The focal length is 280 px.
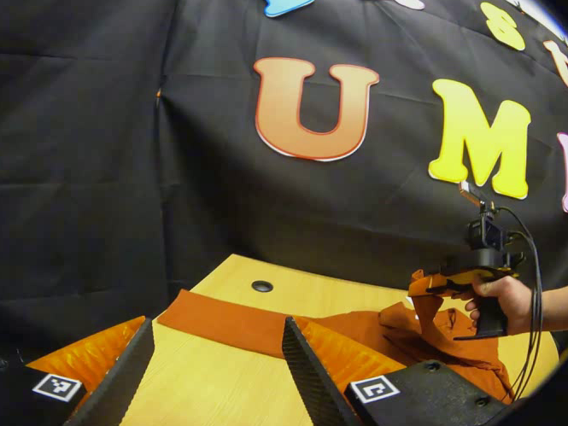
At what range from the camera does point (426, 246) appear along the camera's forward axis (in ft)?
2.107

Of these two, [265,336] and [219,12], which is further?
[219,12]

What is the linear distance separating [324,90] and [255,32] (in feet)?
0.924

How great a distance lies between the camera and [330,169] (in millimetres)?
644

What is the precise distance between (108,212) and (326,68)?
0.703 meters

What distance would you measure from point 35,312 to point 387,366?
0.791m

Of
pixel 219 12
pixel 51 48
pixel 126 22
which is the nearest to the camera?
pixel 51 48

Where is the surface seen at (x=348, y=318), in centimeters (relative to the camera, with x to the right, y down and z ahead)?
(14.7, 25.3, 53.8)

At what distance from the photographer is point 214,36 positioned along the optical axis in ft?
2.016

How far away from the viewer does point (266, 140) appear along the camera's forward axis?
2.152 ft

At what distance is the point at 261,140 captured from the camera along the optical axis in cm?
65.8

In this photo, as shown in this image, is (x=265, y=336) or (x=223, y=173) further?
(x=223, y=173)

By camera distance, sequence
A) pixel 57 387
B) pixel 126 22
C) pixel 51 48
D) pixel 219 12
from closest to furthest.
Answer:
pixel 57 387
pixel 51 48
pixel 126 22
pixel 219 12

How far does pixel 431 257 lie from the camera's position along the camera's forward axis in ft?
2.139

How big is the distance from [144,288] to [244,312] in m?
0.391

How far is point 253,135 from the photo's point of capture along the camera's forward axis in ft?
2.157

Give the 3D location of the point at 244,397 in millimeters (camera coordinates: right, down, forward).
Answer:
(-34, 273, 278)

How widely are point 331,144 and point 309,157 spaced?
6.5 centimetres

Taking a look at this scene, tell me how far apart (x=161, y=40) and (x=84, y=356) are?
0.850 metres

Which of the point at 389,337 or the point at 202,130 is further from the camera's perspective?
the point at 202,130

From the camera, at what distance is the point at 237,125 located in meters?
0.658

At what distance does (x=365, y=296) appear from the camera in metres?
0.656

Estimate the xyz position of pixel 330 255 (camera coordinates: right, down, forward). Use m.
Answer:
(0.126, 0.127, 0.715)
